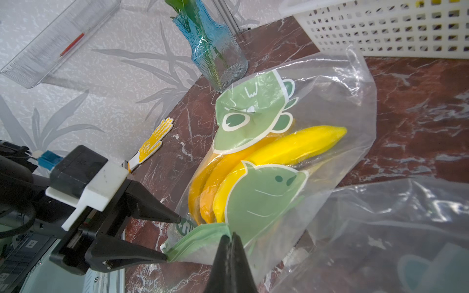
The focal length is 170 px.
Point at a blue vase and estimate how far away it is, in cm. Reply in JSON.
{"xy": [218, 58], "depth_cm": 41.4}
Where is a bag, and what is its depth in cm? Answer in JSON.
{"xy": [266, 134], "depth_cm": 20.6}
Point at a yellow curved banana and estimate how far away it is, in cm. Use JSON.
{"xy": [197, 184], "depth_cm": 26.3}
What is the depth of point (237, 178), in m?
0.212
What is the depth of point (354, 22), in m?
0.200
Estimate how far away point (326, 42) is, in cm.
25.5
